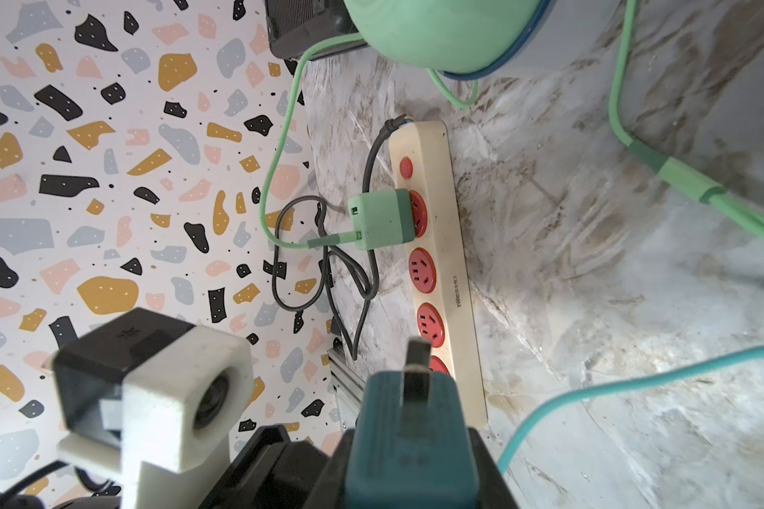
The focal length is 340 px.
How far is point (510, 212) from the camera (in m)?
0.23
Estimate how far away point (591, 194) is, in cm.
18.4
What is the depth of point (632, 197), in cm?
16.8
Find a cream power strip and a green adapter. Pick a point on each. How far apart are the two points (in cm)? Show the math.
Cream power strip: pixel (419, 150), depth ≈ 25.6 cm
Green adapter: pixel (383, 219), depth ≈ 25.7 cm
Difference across the image ≈ 5.6 cm
Depth difference = 25.7 − 25.6 = 0.1 cm
Straight-line distance = √(difference across the image² + depth difference²) = √(5.6² + 0.1²) = 5.6 cm
